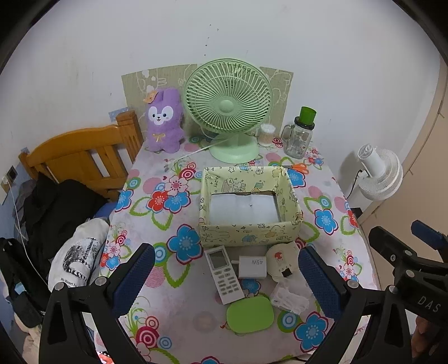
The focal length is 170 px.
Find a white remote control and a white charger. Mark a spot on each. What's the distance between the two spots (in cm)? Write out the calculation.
White remote control: pixel (223, 273), depth ≈ 31.8 cm
White charger: pixel (252, 267), depth ≈ 32.2 cm
Difference across the image ≈ 6.0 cm
Depth difference = 32.2 - 31.8 = 0.4 cm
Distance = √(difference across the image² + depth difference²) = √(6.0² + 0.4²) = 6.0 cm
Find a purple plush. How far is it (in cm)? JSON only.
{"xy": [164, 112], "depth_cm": 48.6}
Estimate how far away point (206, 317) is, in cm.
27.4
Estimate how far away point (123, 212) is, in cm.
41.6
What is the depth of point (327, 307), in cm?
6.3
